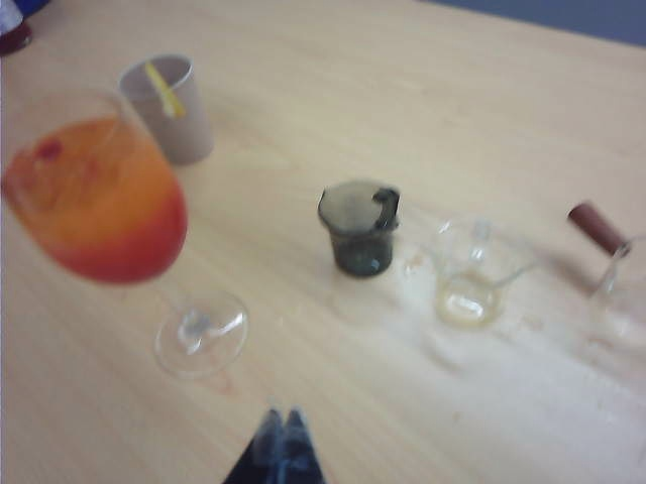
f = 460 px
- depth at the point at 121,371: 351 mm
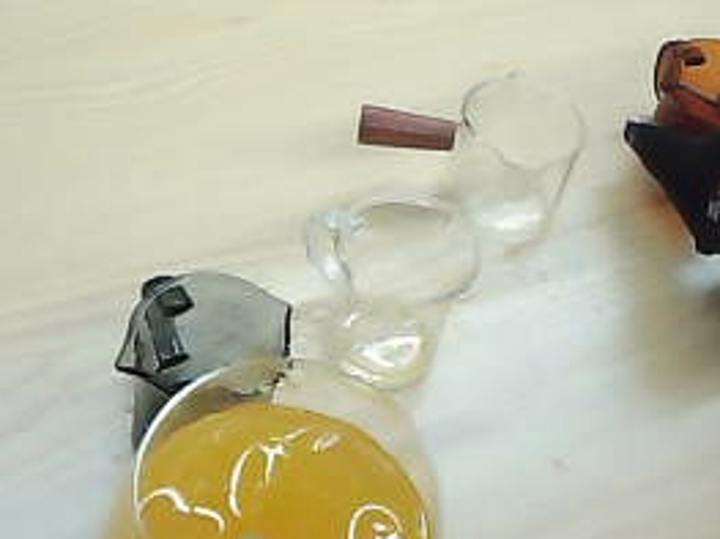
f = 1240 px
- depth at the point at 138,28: 660 mm
